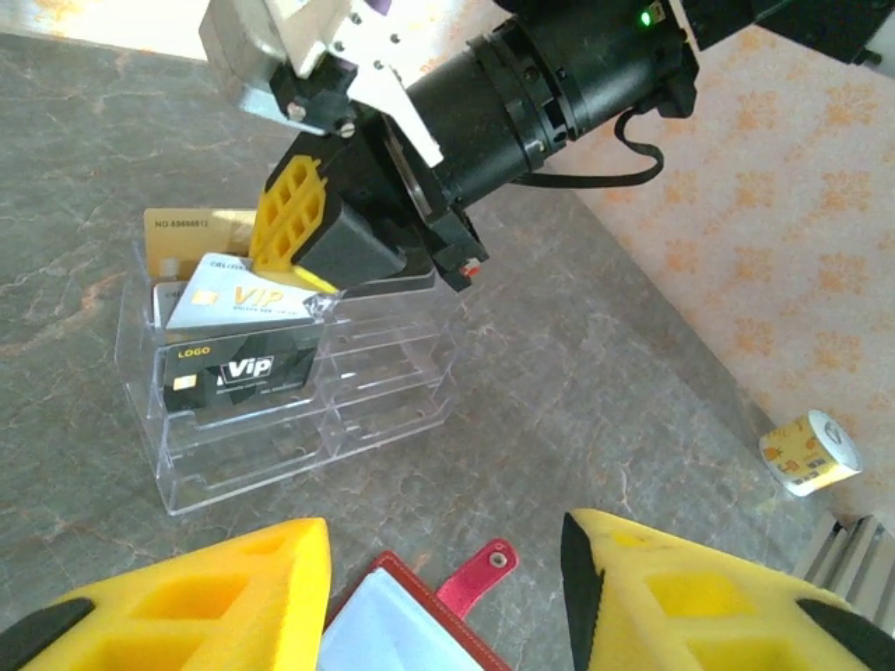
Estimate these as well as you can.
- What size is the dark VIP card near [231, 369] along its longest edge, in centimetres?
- 8 cm
